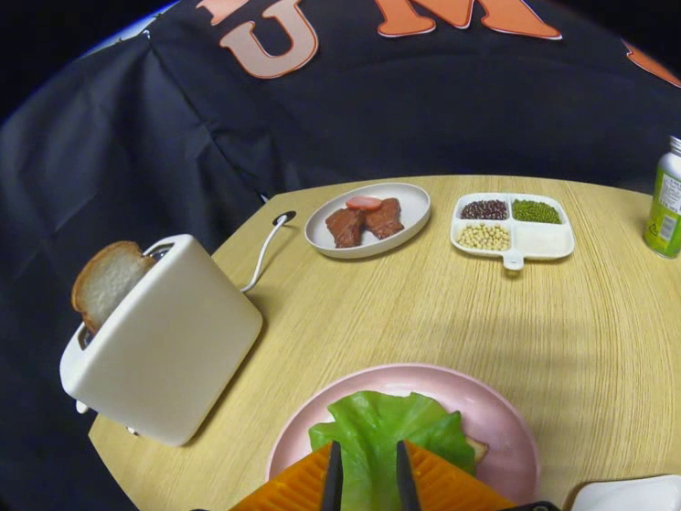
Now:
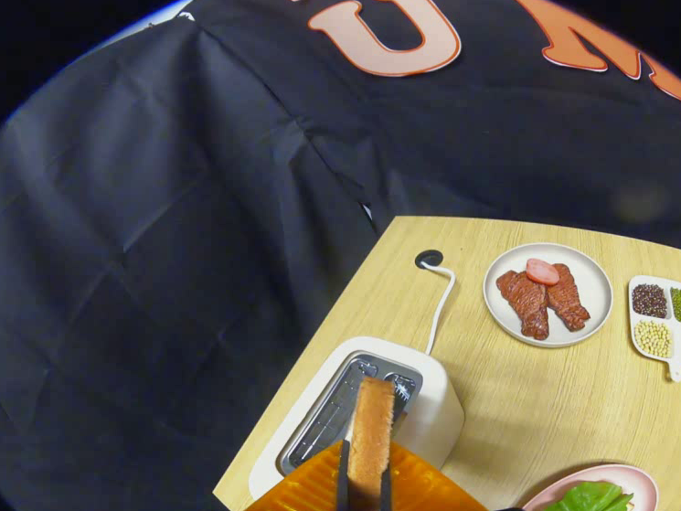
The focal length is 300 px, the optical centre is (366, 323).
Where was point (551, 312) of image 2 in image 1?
[367, 231]
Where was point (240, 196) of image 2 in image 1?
[154, 188]
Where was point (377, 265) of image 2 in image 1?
[245, 230]
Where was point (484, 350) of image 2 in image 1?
[301, 272]
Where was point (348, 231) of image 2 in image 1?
[245, 217]
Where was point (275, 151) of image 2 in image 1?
[186, 150]
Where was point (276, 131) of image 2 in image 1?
[188, 133]
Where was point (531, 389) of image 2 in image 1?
[333, 297]
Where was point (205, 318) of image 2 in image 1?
hidden
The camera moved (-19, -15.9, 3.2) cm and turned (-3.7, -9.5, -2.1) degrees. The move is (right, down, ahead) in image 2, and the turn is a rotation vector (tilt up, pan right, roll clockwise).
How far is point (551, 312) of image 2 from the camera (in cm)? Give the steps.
In image 1: (367, 231)
Lens distortion: too large to triangulate
Depth by eye ≈ 38.3 cm
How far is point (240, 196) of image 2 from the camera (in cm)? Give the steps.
In image 1: (154, 188)
Lens distortion: too large to triangulate
Depth by eye ≈ 75.1 cm
